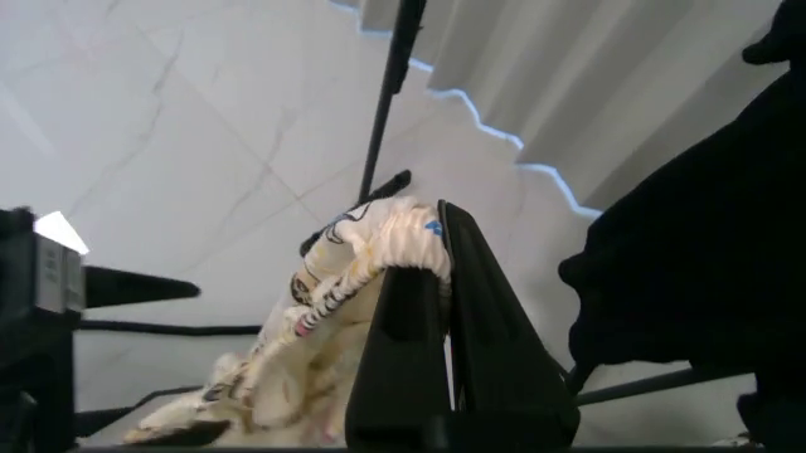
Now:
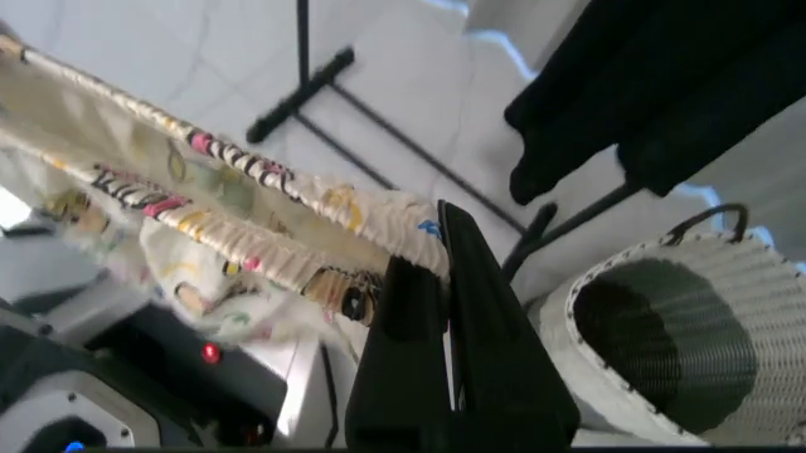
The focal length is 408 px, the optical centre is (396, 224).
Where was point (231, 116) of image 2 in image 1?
[288, 226]
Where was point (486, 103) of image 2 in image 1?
[533, 238]
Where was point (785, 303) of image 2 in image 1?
out of view
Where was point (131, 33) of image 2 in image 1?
[211, 140]
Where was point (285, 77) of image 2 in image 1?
[344, 193]
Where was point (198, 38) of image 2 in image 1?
[270, 149]
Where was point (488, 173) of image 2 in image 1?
[532, 308]
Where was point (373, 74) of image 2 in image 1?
[427, 197]
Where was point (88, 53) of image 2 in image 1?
[171, 155]
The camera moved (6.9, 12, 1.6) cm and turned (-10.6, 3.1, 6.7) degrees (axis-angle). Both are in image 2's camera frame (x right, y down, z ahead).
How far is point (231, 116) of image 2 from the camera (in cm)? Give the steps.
In image 1: (288, 226)
Lens distortion: small
With the camera's turn undone = (288, 226) rotated by (10.6, -3.1, -6.7) degrees = (259, 164)
Disparity in y = 164 − 116 = 48 px
Pixels from centre = 164 − 224 = -60 px
Depth = (focal length × move down − pixels from centre × move ahead) / disparity = (408 × 12 − (-60) × 1.6) / 48 = (4896 − (-96)) / 48 = 4992 / 48 = 104.0 cm
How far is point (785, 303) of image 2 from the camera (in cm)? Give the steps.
In image 1: out of view, so can't triangulate
Estimated depth ≈ 70.2 cm
